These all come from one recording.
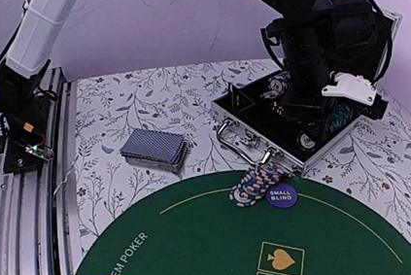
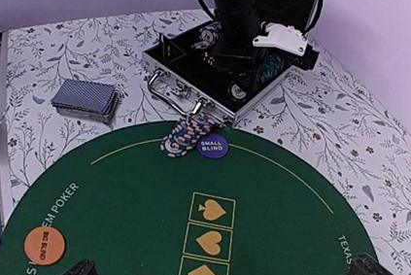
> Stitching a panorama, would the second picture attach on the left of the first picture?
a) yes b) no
b
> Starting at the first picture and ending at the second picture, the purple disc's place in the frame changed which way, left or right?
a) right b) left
b
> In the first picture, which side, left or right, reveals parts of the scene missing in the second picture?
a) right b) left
b
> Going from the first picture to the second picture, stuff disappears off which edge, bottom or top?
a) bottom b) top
b
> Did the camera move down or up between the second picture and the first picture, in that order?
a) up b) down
a
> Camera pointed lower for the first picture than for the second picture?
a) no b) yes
a
